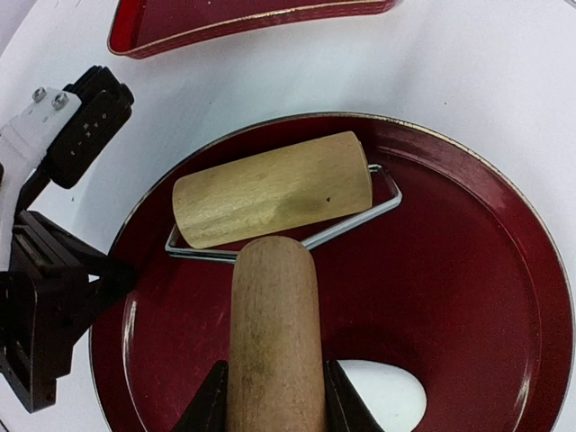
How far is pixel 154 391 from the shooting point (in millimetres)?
171

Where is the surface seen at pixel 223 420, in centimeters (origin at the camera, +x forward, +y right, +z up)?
(6.9, -1.5, -5.4)

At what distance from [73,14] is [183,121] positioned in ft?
0.75

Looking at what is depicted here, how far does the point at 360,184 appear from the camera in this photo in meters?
0.14

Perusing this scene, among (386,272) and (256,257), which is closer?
(256,257)

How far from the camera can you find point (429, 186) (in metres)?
0.15

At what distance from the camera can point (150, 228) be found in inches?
6.97

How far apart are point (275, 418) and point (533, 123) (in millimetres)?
211

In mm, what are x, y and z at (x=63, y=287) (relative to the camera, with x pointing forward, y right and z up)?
(92, -80, -26)

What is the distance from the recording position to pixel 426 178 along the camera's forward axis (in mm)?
154

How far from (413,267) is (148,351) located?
0.17 meters

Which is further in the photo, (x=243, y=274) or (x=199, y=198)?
(x=199, y=198)

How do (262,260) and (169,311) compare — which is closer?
(262,260)

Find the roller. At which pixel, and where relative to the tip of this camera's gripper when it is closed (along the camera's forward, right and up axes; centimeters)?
[270,189], offset (4.6, -0.7, 6.4)

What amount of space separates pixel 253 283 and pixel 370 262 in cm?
8.3

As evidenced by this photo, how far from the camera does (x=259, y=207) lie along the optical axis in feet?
0.47

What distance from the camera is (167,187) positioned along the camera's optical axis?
0.550 ft

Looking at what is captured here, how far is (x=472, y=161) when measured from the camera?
139mm
